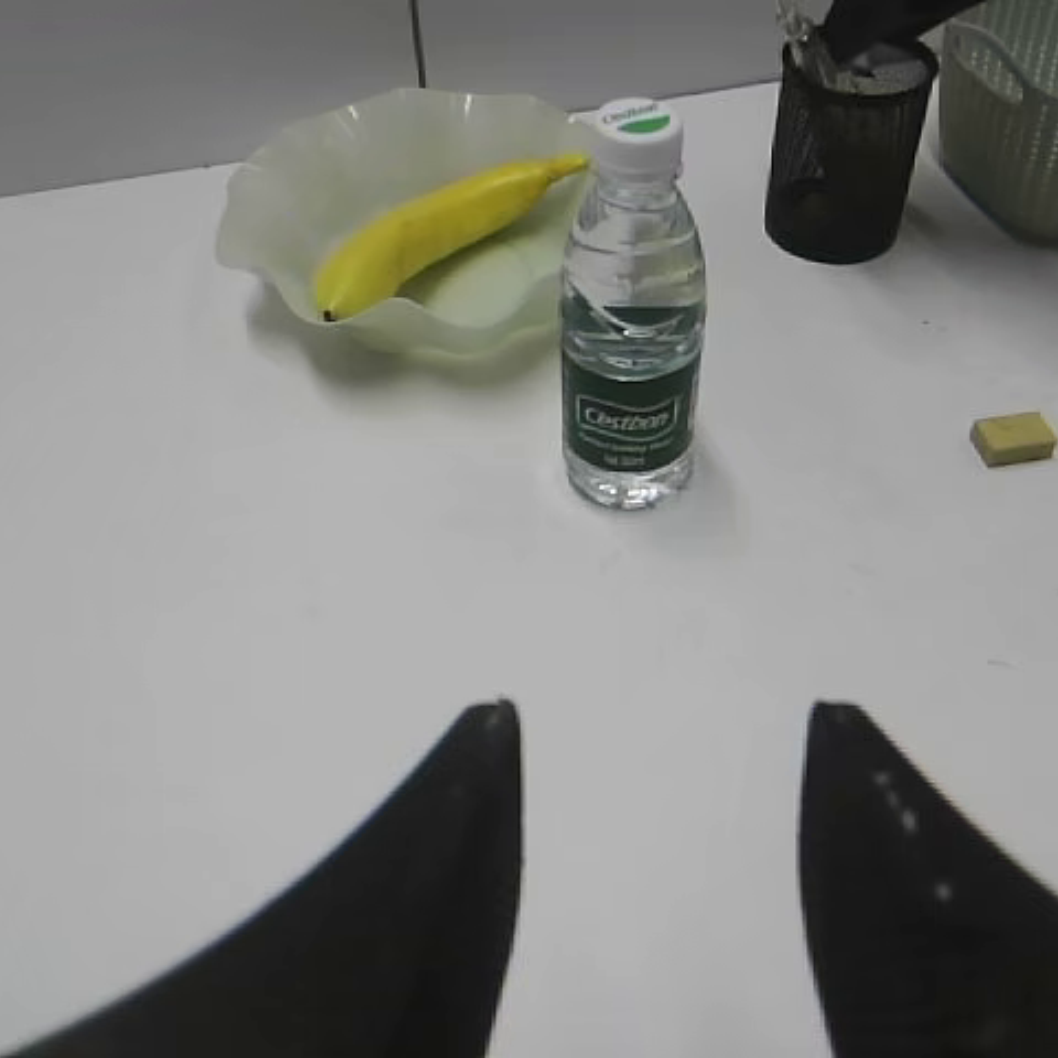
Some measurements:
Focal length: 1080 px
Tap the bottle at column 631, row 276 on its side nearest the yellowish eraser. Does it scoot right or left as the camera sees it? left
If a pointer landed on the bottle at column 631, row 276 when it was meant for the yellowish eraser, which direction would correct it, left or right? right
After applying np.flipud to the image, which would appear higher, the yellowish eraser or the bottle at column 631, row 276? the yellowish eraser
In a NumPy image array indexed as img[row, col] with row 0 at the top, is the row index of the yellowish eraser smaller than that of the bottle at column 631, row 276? no
